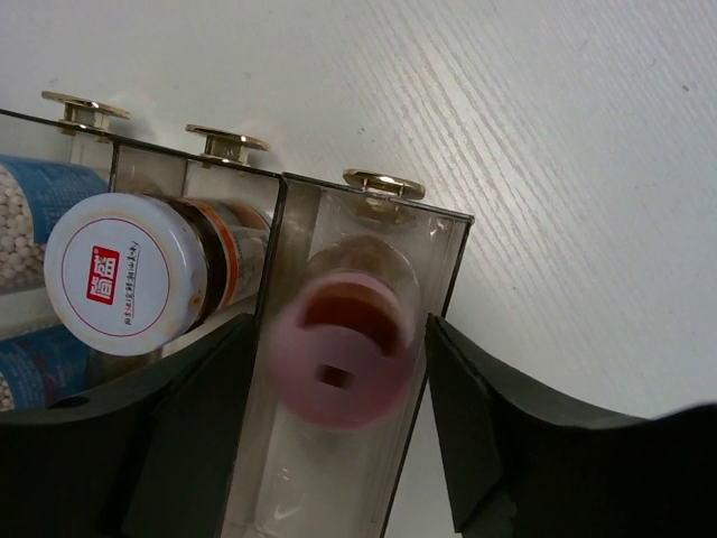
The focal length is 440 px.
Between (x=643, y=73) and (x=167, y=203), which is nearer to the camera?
(x=167, y=203)

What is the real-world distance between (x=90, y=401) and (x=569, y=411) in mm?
81

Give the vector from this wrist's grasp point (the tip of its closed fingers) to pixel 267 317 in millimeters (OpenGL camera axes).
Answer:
(-36, -3, -54)

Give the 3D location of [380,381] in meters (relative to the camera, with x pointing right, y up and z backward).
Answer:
(0.007, -0.034, -0.139)

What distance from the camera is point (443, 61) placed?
22.5 cm

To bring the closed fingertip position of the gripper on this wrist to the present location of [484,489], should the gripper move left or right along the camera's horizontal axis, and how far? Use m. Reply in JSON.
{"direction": "right", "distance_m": 0.030}

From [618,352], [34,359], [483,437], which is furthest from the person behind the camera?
[618,352]

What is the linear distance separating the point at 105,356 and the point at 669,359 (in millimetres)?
297

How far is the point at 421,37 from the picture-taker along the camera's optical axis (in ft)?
0.737

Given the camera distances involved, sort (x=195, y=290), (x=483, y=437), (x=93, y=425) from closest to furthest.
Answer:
(x=93, y=425) < (x=483, y=437) < (x=195, y=290)

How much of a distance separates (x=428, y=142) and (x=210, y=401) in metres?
0.177

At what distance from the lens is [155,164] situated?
221 millimetres

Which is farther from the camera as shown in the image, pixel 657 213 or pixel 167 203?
pixel 657 213

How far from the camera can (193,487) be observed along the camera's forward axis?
95 mm

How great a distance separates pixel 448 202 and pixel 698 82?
0.130 metres

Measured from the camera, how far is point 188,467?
9.2 cm

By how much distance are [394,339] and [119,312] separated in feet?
0.340

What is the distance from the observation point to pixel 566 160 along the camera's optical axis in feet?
0.730

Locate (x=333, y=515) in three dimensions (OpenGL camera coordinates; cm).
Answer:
(-1.6, -14.9, -27.2)

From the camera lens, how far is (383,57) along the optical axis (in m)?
0.229

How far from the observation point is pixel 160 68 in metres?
0.248

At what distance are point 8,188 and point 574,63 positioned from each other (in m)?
0.255

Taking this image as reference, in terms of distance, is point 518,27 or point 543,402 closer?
point 543,402

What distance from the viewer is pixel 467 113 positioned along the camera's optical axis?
0.744 ft

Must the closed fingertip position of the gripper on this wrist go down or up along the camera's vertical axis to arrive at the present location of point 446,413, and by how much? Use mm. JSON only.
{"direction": "down", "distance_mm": 20}

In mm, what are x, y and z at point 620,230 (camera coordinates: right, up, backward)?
(134, 23, -224)

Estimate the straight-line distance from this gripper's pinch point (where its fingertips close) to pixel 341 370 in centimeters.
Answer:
1.7
